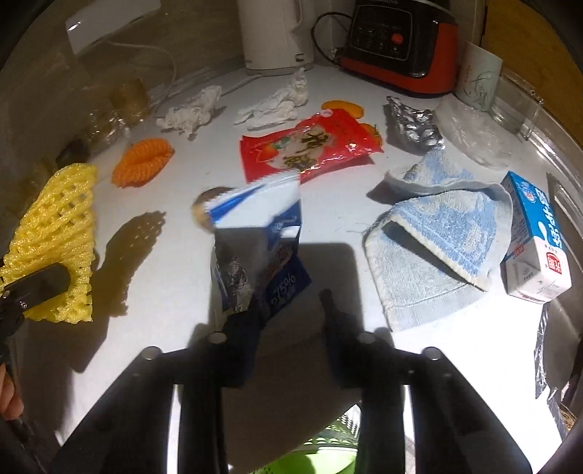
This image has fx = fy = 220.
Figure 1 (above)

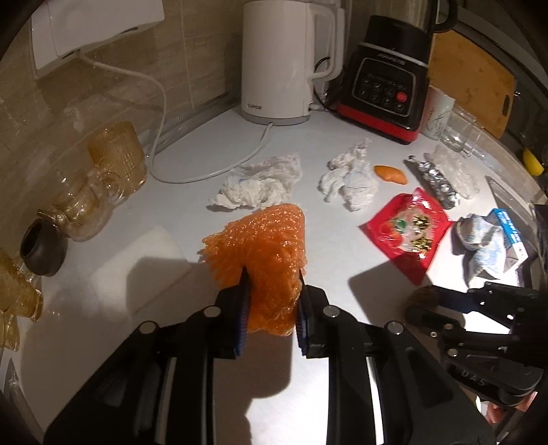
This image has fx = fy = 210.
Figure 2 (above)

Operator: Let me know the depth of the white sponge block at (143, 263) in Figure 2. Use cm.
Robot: 17.3 cm, roughly.
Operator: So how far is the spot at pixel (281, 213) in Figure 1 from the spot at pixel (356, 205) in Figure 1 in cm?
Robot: 7.9 cm or so.
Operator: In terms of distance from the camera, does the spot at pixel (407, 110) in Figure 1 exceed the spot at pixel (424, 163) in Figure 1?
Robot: Yes
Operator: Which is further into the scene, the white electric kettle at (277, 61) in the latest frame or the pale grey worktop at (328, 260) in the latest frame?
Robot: It would be the white electric kettle.
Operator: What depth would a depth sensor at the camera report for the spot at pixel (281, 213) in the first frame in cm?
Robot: I'd estimate 10.9 cm.
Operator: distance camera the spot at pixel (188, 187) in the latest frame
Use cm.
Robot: The spot at pixel (188, 187) in the latest frame sits about 25.8 cm away.
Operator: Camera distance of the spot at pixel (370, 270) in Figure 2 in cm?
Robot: About 18.8 cm from the camera.
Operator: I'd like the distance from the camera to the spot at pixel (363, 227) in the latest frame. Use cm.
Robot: Estimated at 22.2 cm.
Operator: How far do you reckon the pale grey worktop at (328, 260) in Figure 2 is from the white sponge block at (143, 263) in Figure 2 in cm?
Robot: 17.9 cm or so.
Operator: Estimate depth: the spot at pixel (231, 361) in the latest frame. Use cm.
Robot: Around 13.7 cm.
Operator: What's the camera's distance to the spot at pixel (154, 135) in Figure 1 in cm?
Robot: Roughly 27.7 cm from the viewpoint.
